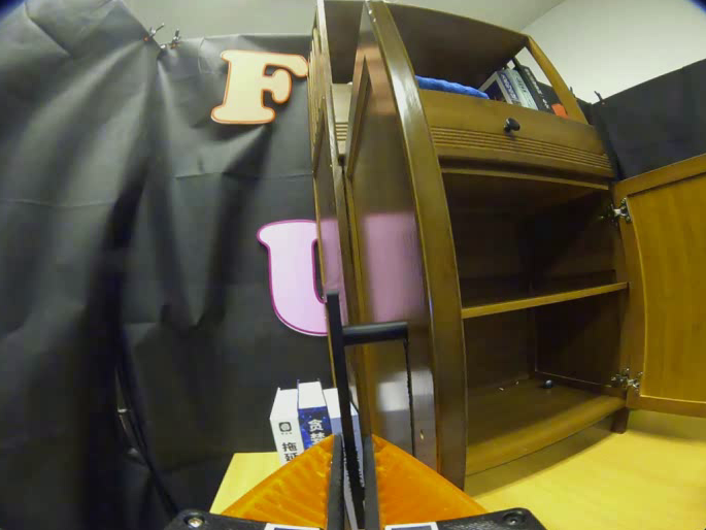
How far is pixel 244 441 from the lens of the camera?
2.083ft

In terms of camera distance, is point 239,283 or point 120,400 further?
point 239,283

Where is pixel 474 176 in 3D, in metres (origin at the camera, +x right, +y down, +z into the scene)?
(0.171, -0.143, 0.429)

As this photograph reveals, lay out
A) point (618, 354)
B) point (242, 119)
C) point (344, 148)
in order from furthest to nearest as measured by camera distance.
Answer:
point (242, 119), point (618, 354), point (344, 148)

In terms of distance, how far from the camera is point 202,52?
2.355ft

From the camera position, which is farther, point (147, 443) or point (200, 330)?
point (200, 330)

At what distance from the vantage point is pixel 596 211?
0.540 metres

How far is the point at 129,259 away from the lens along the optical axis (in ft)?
1.614

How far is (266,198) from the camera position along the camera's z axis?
74.5cm

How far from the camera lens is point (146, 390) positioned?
47.0 cm

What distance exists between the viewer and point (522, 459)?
0.474 meters

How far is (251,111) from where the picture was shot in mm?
747

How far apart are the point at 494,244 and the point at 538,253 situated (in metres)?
0.124

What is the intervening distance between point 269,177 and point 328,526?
2.573 ft

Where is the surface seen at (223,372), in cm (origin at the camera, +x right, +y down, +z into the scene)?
(-28.9, 26.8, 65.3)

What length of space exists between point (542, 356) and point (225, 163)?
992 mm

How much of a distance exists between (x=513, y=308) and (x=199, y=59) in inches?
41.62

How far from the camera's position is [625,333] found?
1.559 feet

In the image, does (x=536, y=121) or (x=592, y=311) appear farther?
(x=592, y=311)

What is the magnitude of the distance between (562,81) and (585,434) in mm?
918

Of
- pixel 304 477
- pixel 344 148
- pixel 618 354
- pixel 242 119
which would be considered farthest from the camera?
pixel 242 119

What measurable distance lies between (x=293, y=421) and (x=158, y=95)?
34.81 inches

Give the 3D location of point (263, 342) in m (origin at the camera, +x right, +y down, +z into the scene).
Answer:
(-0.201, 0.196, 0.699)
